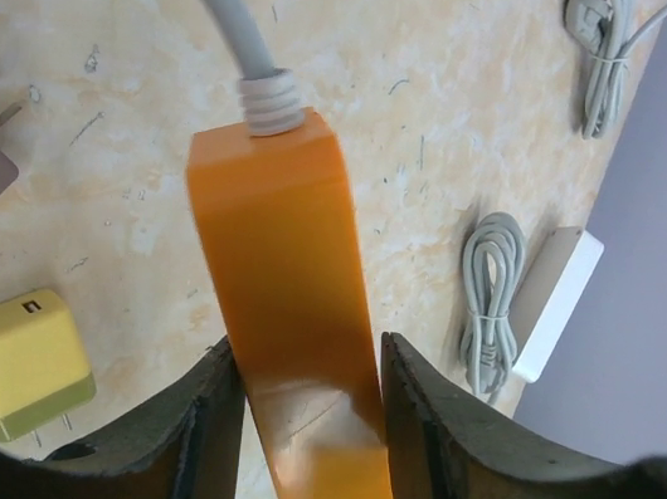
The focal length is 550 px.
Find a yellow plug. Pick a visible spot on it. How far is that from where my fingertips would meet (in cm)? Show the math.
Where the fingertips would meet: pixel (312, 343), depth ≈ 14.9 cm
Yellow plug: pixel (15, 341), depth ≈ 19.3 cm
Forward = object depth - fingertip depth = 19.3 - 14.9 = 4.4 cm
Right of the fingertips ≈ -10.6 cm
Down from the fingertips ≈ 0.5 cm
Total distance = sqrt(forward^2 + right^2 + down^2) = sqrt(4.4^2 + (-10.6)^2 + 0.5^2) = 11.5 cm
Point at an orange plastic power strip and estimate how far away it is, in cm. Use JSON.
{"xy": [268, 184], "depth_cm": 10.0}
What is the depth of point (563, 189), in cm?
55.7
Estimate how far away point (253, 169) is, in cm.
10.1
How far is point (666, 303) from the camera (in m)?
0.633
